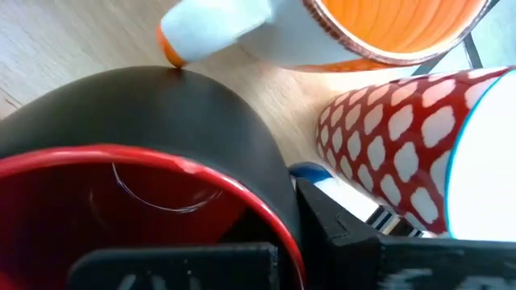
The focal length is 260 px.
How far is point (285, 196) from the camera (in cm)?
7.4
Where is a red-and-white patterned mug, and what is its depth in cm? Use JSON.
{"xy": [393, 130], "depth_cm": 11.8}
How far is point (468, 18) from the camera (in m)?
0.084
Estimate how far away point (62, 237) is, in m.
0.103
